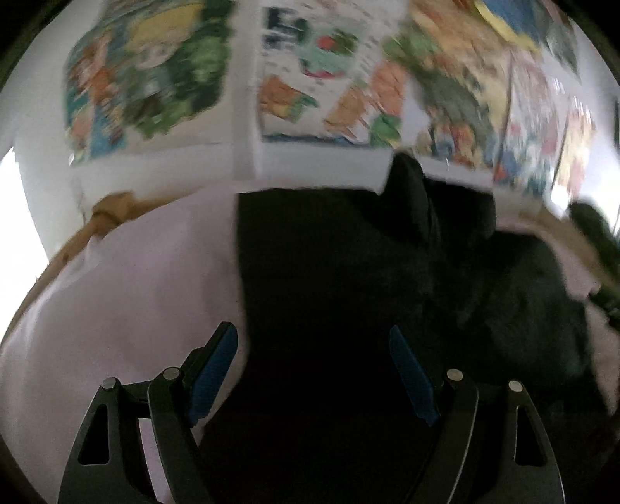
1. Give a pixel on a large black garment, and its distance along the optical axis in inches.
348,264, 8.8 inches
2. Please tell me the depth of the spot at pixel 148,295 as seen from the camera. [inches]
Around 7.2 inches.
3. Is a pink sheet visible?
yes
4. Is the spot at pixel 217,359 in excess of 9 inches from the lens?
no
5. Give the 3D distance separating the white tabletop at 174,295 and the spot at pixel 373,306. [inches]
I can't spot any white tabletop.
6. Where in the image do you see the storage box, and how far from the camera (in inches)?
No storage box in view, so I can't say.
